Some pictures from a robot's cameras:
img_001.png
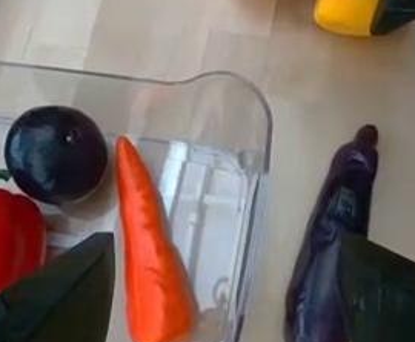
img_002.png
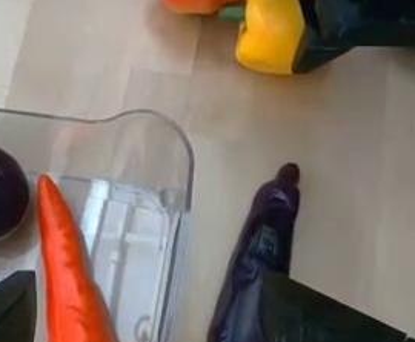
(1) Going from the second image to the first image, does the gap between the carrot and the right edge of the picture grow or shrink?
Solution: shrink
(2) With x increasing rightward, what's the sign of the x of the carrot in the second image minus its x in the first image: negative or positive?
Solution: negative
